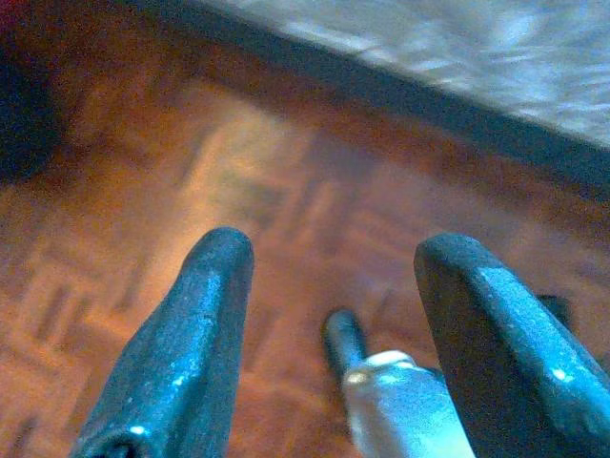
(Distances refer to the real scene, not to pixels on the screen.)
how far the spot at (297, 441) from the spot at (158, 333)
27.2 inches
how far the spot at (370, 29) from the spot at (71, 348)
27.7 inches
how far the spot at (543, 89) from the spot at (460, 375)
17.3 inches
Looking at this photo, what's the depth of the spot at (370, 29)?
16.9 inches
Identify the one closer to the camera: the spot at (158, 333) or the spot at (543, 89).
the spot at (158, 333)
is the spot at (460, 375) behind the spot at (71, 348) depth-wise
no
